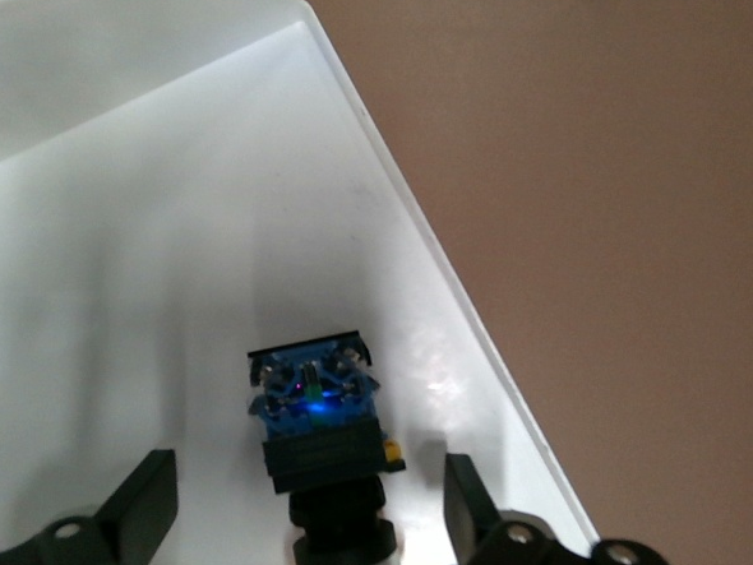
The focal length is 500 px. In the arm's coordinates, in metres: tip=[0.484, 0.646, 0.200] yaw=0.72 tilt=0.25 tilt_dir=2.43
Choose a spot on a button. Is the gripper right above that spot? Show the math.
Button: at (319, 445)
Spot straight below the gripper: (315, 468)
Gap right in the picture ≈ 0.004 m
Gap up in the picture ≈ 0.012 m
Picture right, in the arm's axes = (cos(yaw), sin(yaw)) = (cos(0.72), sin(0.72)) = (0.752, 0.659)
Picture up, in the arm's axes = (-sin(yaw), cos(yaw)) = (-0.659, 0.752)
Move = gap right × picture right + gap up × picture up = 0.004 × (0.752, 0.659) + 0.012 × (-0.659, 0.752) = (-0.005, 0.012) m
Goal = tip + move = (0.484, 0.646) + (-0.005, 0.012) = (0.479, 0.658) m
Distance to move = √((-0.005)² + 0.012²) = 0.013 m
Lined up (within 0.02 m)? 0.013 < 0.02, so yes
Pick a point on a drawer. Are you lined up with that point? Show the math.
Drawer: at (129, 236)
Spot straight below the gripper: (315, 468)
Gap right in the picture ≈ -0.065 m
Gap up in the picture ≈ 0.080 m
Picture right, in the arm's axes = (cos(yaw), sin(yaw)) = (cos(0.72), sin(0.72)) = (0.752, 0.659)
Picture up, in the arm's axes = (-sin(yaw), cos(yaw)) = (-0.659, 0.752)
Move = gap right × picture right + gap up × picture up = -0.065 × (0.752, 0.659) + 0.080 × (-0.659, 0.752) = (-0.102, 0.017) m
Goal = tip + move = (0.484, 0.646) + (-0.102, 0.017) = (0.382, 0.663) m
Distance to move = √((-0.102)² + 0.017²) = 0.103 m
Lined up (within 0.02 m)? 0.103 ≥ 0.02, so no
